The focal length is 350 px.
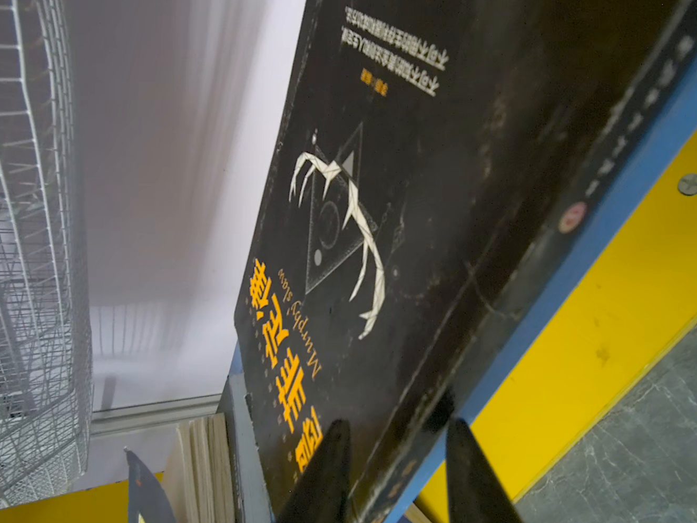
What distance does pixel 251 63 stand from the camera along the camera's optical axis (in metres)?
0.30

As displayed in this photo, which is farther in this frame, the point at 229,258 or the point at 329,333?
the point at 229,258

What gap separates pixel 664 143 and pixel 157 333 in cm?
62.7

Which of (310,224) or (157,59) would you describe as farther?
(157,59)

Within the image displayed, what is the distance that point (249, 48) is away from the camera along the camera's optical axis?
0.957 ft

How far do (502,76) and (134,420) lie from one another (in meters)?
0.84

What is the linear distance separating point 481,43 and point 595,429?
8.21 inches

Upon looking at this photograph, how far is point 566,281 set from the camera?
0.239 feet

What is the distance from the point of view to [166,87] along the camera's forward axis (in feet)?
1.00

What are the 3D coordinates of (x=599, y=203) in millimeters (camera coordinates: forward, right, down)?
(62, 48, -10)

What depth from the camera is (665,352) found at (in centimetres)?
15.7

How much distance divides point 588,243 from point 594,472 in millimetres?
190

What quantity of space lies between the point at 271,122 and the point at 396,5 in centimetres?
26.4

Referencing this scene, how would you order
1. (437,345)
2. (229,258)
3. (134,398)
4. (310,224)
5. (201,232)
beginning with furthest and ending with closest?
(134,398) → (229,258) → (201,232) → (310,224) → (437,345)

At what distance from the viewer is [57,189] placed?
19.9cm

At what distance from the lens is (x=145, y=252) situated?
440 millimetres

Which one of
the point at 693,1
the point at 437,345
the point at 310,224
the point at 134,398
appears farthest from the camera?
the point at 134,398

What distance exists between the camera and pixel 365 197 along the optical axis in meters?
0.12

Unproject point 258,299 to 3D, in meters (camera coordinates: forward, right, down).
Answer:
(0.207, -0.048, 0.019)

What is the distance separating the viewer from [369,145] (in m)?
0.12

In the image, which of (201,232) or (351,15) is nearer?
(351,15)

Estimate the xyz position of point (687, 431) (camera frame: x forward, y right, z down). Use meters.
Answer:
(0.152, 0.160, 0.075)

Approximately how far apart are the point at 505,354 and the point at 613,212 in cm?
3.9
